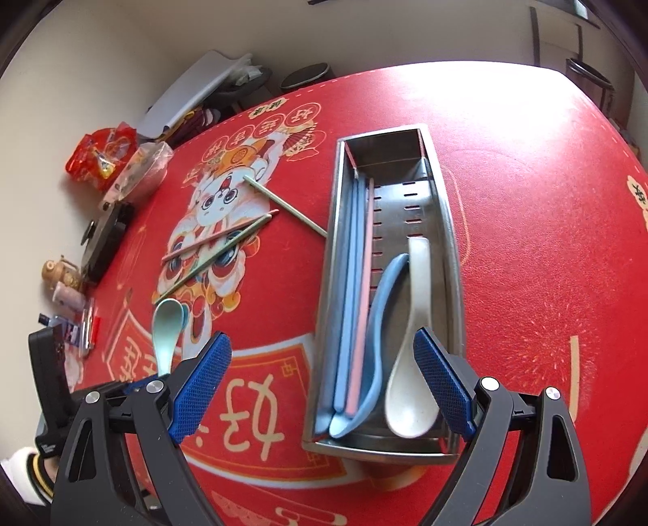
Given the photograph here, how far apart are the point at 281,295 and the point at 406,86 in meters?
0.388

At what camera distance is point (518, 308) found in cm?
14.7

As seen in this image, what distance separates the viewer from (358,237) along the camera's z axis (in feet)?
0.724

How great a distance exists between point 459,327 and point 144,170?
0.669 meters

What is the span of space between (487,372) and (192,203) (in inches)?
18.71

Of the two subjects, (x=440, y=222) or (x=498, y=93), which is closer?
(x=440, y=222)

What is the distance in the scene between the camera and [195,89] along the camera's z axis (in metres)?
0.758

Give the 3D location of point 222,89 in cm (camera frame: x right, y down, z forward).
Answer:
(-41.3, -77.0, 80.9)

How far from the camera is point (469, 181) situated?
0.684 feet

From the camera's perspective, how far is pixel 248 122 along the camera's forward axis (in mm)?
468

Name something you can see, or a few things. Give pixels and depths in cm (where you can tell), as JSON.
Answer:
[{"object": "wrapped bowl", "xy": [138, 174], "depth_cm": 50.0}, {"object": "red printed mat", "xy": [527, 283], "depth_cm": 15.0}, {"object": "blue spoon", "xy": [381, 308], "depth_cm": 17.3}, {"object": "snack bag", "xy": [101, 156]}, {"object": "white spoon", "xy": [407, 348]}, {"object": "grey board", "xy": [195, 91], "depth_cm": 75.4}]

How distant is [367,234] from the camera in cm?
22.0

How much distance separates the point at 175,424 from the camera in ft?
0.191

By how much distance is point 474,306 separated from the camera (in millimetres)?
164

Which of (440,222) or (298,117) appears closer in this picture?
(440,222)

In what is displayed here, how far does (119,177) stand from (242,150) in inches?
22.89

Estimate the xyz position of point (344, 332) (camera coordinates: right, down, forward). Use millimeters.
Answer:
(19, 48, 183)

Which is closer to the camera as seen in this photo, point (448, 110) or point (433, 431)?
point (433, 431)
